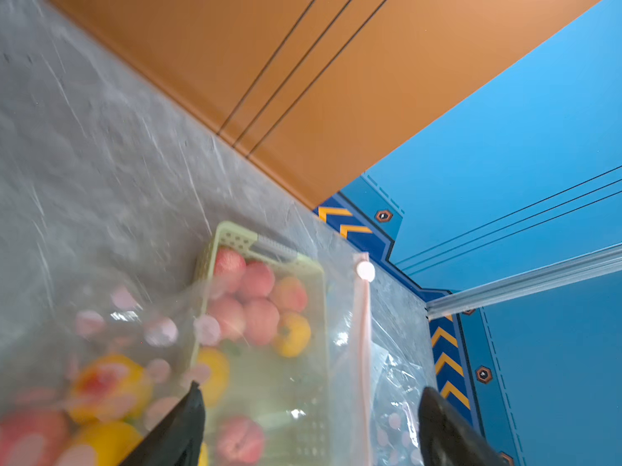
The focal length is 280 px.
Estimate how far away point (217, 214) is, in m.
0.494
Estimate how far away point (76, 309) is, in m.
0.313
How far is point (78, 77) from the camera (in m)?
0.411
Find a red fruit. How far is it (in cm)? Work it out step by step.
Pixel: (241, 435)
Edges: (217, 441), (263, 451)
Size in the image = √((263 - 217)² + (451 - 441)²) = 47 px
True size ≈ 5.7 cm
Depth = focal length × true size / size in the image = 280 × 5.7 / 47 = 34.0 cm
